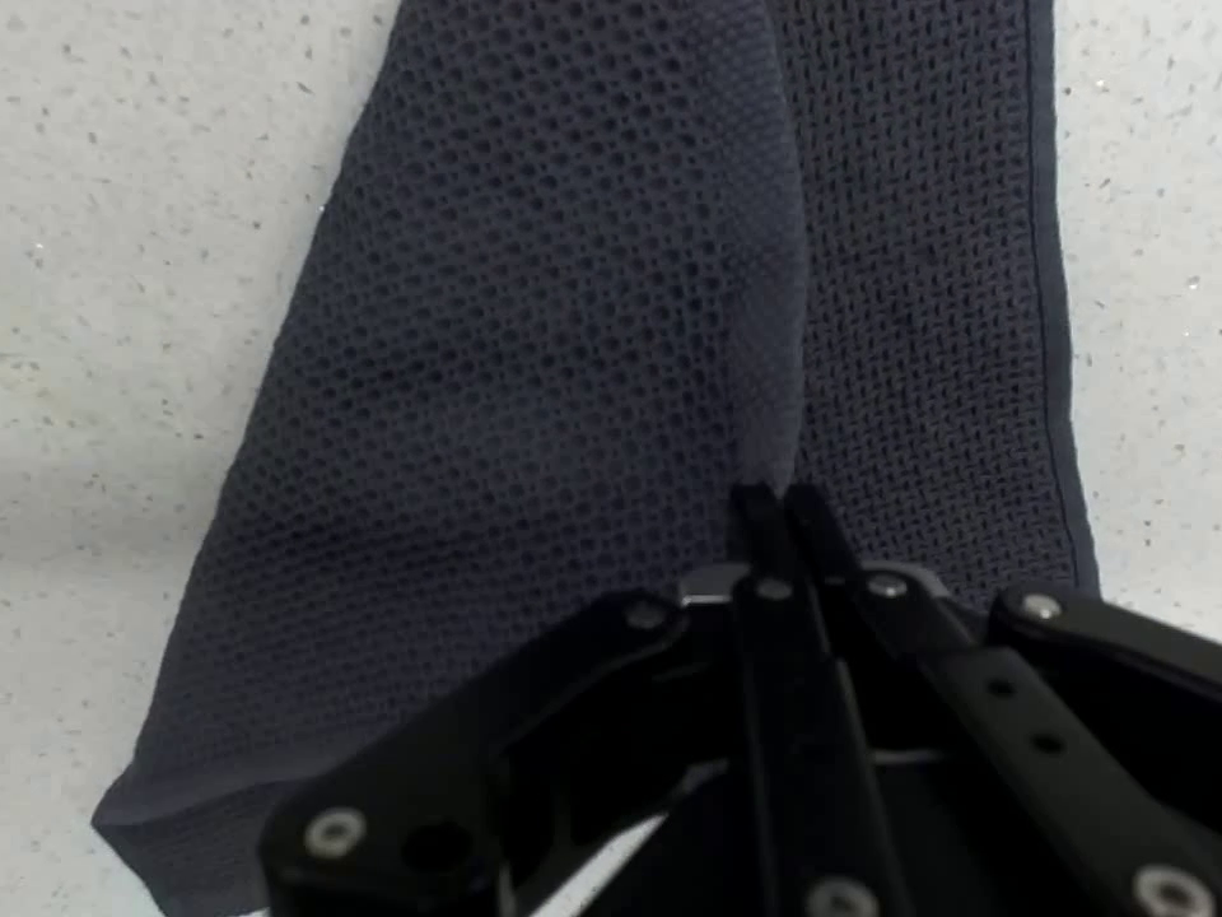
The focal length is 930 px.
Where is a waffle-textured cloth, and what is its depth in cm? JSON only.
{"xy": [682, 278], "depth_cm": 22.5}
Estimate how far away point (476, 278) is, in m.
0.229
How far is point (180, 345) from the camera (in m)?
0.266
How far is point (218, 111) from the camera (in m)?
0.241
